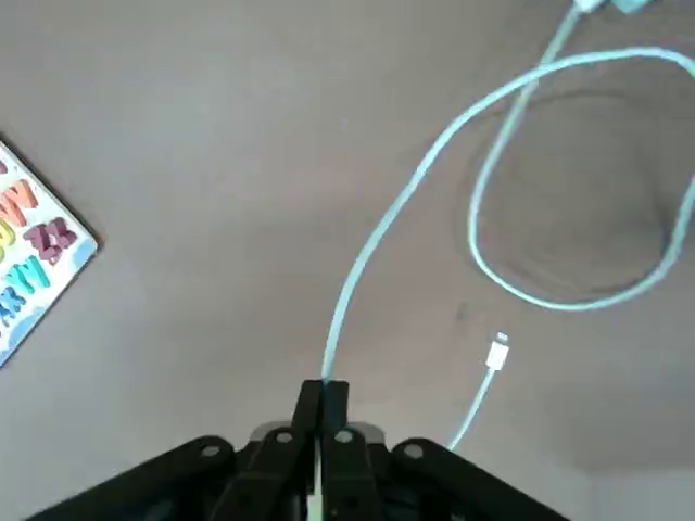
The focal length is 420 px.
The estimated depth of point (630, 403) from the camera is 33.2 cm.
Between point (54, 460) and point (566, 329), the greater distance from the camera belongs to point (54, 460).
Point (491, 352) is at a depth of 34.6 cm.
Relative to the camera, point (30, 373) sits at a depth of 51.2 cm.
Taking depth into account, point (54, 460) and point (566, 329) are 66.2 cm apart.
Point (122, 104) has a depth from the camera of 34.3 cm.
The distance from the camera to point (227, 22) is 29.8 cm.
